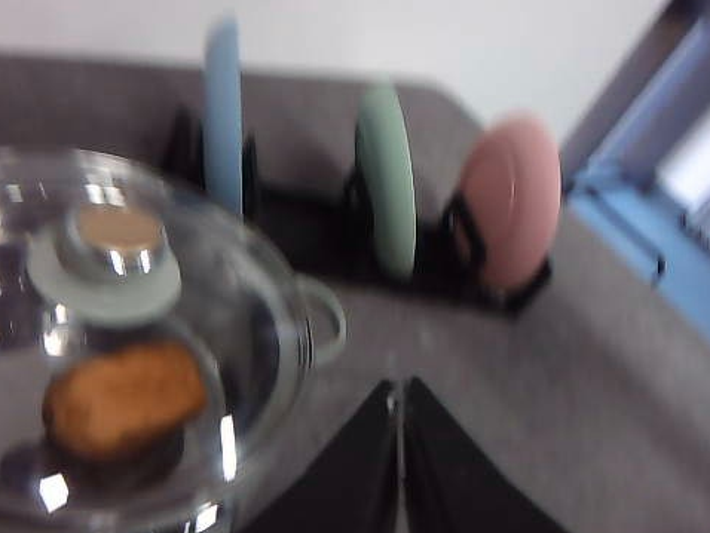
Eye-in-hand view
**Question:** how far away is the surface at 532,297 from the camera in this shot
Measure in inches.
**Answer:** 29.5 in

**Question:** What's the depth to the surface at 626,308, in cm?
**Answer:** 90.2 cm

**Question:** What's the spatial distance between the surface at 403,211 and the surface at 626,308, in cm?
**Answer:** 46.9 cm

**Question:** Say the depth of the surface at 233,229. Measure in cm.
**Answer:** 45.9 cm

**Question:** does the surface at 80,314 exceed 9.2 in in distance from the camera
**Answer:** yes

